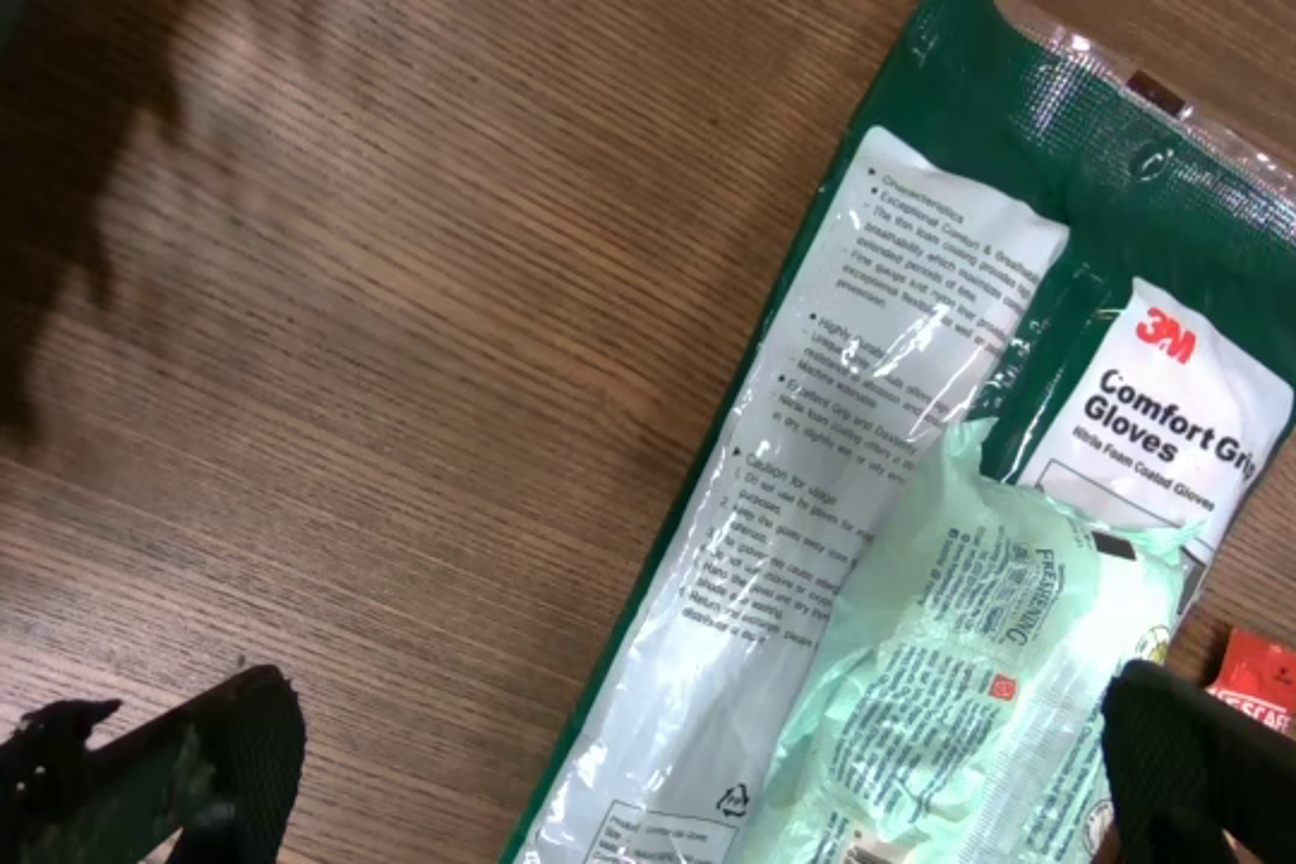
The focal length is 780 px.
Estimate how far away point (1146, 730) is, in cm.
8.5
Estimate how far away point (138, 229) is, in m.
0.161
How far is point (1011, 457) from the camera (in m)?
0.180
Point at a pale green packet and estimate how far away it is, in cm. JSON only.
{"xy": [1002, 601], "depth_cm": 15.1}
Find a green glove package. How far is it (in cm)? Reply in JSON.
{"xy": [1071, 274], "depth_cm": 18.0}
